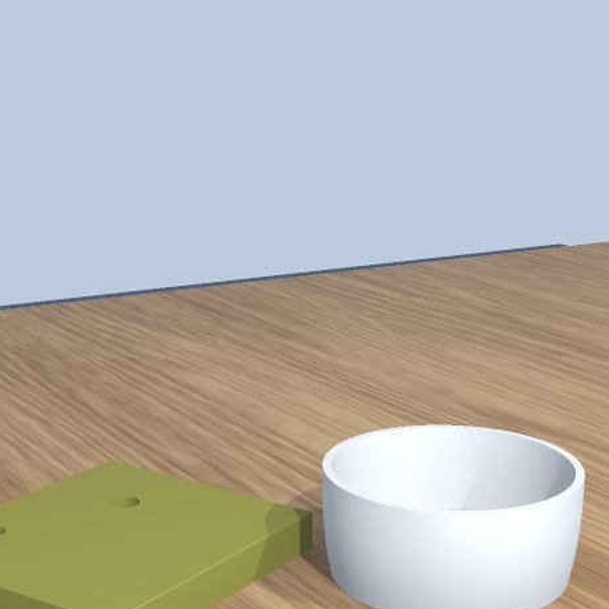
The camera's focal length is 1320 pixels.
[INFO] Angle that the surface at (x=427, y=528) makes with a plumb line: 1 degree
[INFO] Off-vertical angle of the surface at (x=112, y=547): 90 degrees
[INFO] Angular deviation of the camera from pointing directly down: 77 degrees
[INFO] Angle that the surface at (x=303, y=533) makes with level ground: 90 degrees
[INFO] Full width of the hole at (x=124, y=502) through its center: 0.015 metres
